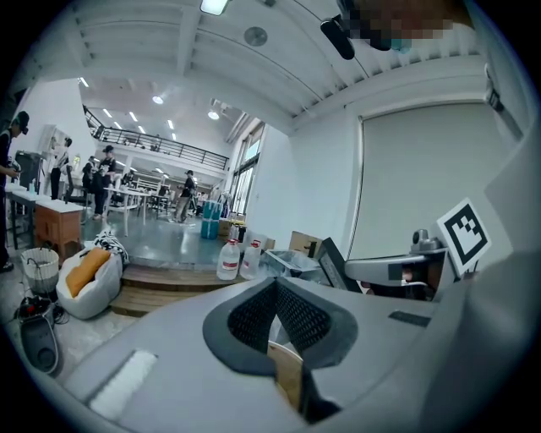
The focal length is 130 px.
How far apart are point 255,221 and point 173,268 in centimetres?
167.8

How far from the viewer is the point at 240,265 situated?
183.9 centimetres

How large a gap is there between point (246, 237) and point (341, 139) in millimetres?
1933

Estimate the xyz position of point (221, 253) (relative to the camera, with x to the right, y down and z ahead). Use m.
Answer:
(-0.663, 0.493, 1.557)

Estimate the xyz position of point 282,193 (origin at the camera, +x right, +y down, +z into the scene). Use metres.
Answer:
(0.171, -0.356, 2.016)

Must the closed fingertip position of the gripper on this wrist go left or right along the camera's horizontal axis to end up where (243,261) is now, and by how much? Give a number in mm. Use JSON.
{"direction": "left", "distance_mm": 424}

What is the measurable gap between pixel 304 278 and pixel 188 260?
5.070 ft

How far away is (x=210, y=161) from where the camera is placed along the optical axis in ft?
19.219

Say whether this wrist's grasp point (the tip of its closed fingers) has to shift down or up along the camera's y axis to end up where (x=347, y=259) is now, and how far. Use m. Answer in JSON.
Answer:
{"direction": "down", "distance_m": 0.411}

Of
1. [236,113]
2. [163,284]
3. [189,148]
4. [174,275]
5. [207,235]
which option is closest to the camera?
[163,284]

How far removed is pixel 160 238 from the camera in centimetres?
190.8

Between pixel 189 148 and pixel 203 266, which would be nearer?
pixel 203 266

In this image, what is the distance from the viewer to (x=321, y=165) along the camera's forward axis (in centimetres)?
143.8

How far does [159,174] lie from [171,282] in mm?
6823

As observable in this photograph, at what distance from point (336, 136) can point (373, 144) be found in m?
0.441

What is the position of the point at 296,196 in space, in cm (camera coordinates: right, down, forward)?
(33.5, -26.2, 173.7)

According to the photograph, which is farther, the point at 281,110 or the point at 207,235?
the point at 207,235

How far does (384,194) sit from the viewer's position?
98.7cm

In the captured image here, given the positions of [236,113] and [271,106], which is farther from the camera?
[236,113]

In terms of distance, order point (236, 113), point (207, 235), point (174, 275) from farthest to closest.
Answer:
point (236, 113) → point (207, 235) → point (174, 275)

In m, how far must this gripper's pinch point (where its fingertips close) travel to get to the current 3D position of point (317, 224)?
1.360

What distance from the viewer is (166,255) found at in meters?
1.423

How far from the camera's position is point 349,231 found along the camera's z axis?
1.164m

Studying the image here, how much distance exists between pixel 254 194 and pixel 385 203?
2443 mm

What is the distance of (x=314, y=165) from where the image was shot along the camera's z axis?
5.011 ft

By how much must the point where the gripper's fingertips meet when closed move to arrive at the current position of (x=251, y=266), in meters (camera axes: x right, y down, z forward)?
(-0.289, 0.648, 1.547)

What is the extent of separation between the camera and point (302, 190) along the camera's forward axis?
5.452 ft
